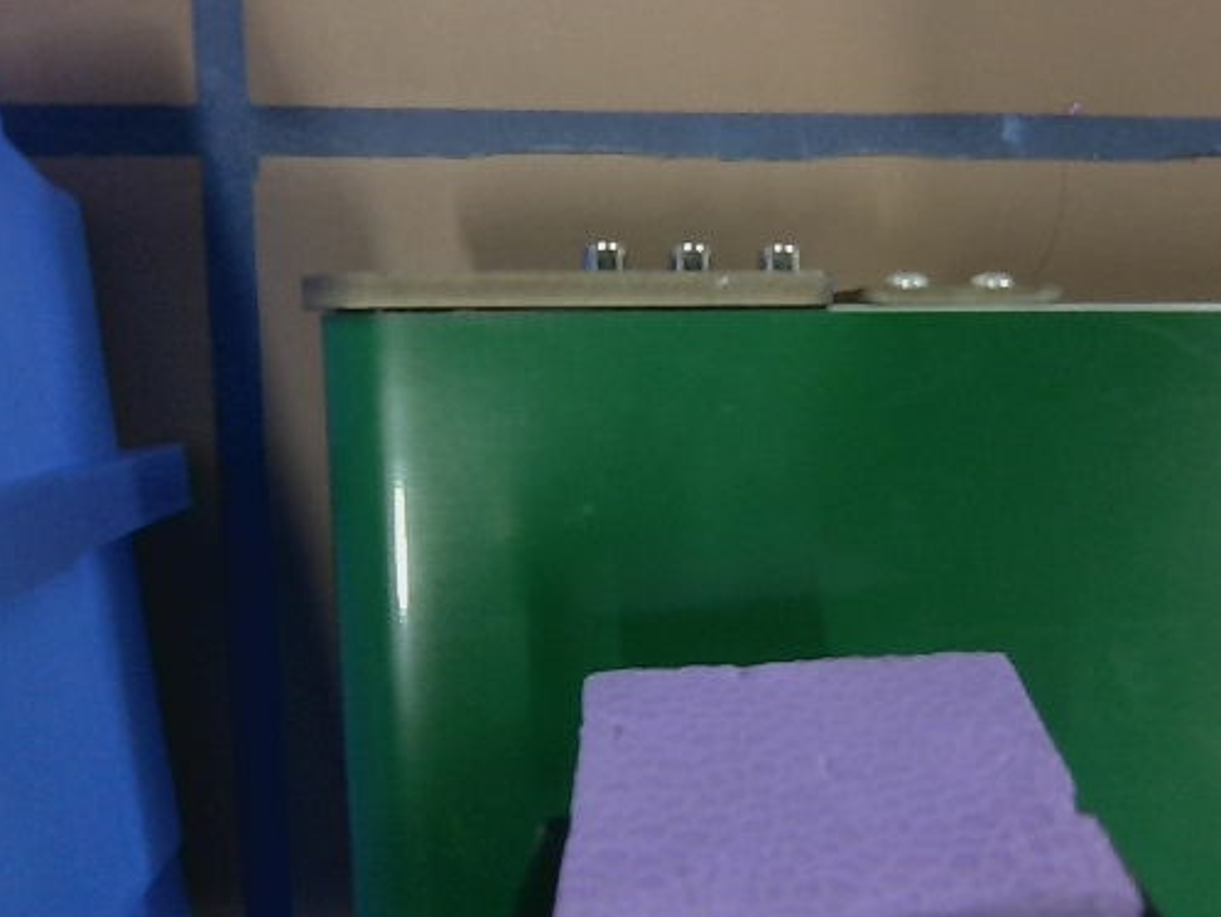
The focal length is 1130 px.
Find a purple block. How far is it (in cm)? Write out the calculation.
Location: (837, 856)
Edge pixels: (567, 854), (1114, 854)
Apparent span = 1114 - 567 = 547 px
True span: about 5.8 cm
Distance = focal length * true span / apparent span = 1130 * 5.8 / 547 = 12.0 cm
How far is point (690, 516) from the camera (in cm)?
18.1
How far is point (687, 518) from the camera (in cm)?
18.1
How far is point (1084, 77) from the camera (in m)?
0.24
